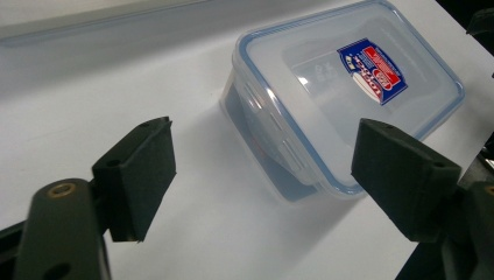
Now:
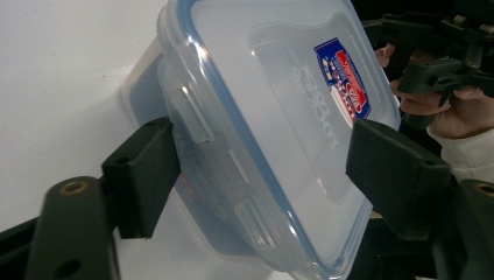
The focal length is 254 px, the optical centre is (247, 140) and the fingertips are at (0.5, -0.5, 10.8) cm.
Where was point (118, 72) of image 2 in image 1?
[218, 90]
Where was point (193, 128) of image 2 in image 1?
[254, 108]
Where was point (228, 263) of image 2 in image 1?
[296, 209]
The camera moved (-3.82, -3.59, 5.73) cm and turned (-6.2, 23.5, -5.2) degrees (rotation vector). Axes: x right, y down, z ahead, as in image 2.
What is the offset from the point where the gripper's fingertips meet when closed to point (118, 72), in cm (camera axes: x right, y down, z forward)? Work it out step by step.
Match in image 1: (218, 90)
Lens distortion: small
With the camera's turn undone = (218, 90) rotated by (6.2, -23.5, 5.2) degrees = (105, 43)
Disparity in y = 43 − 72 = -29 px
Pixels from centre = 43 − 140 = -97 px
Depth = (focal length × move down − pixels from centre × move ahead) ÷ disparity = (254 × (-3.59) − (-97) × 5.73) ÷ (-29) = (-911.86 − (-555.81)) ÷ (-29) = -356.05 ÷ (-29) = 12.3 cm
Right of the camera = (x − centre x) × depth ÷ focal length = (118 − 247) × 12.3 ÷ 254 = -6.2 cm
Down from the camera = (y − centre y) × depth ÷ focal length = (72 − 140) × 12.3 ÷ 254 = -3.3 cm
From the fingertips = (right, down, depth) − fingertips = (-6.2, -3.3, 12.3) − (0.5, -0.5, 10.8) = (-6.7, -2.8, 1.5) cm
Between the fingers? no
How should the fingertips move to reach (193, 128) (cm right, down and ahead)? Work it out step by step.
Match in image 1: (254, 108)
Lens distortion: small
With the camera's turn undone = (254, 108) rotated by (6.2, -23.5, 5.2) degrees = (148, 71)
Disparity in y = 71 − 128 = -57 px
Pixels from centre = 71 − 140 = -69 px
Depth = (focal length × move down − pixels from centre × move ahead) ÷ disparity = (254 × (-3.59) − (-69) × 5.73) ÷ (-57) = (-911.86 − (-395.37)) ÷ (-57) = -516.49 ÷ (-57) = 9.1 cm
Right of the camera = (x − centre x) × depth ÷ focal length = (193 − 247) × 9.1 ÷ 254 = -1.9 cm
Down from the camera = (y − centre y) × depth ÷ focal length = (128 − 140) × 9.1 ÷ 254 = -0.4 cm
From the fingertips = (right, down, depth) − fingertips = (-1.9, -0.4, 9.1) − (0.5, -0.5, 10.8) = (-2.4, 0.1, -1.7) cm
Between the fingers? maybe
